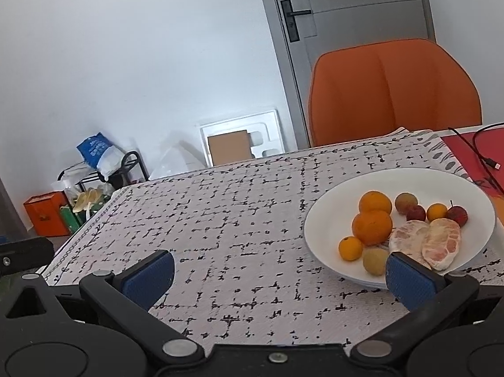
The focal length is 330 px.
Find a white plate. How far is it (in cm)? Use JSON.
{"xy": [329, 220], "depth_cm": 37.4}
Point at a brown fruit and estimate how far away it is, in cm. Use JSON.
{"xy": [405, 200], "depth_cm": 36.7}
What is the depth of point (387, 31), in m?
1.592
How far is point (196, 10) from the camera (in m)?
1.630
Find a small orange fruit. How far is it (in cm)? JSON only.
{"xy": [373, 200], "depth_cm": 35.8}
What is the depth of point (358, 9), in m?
1.561
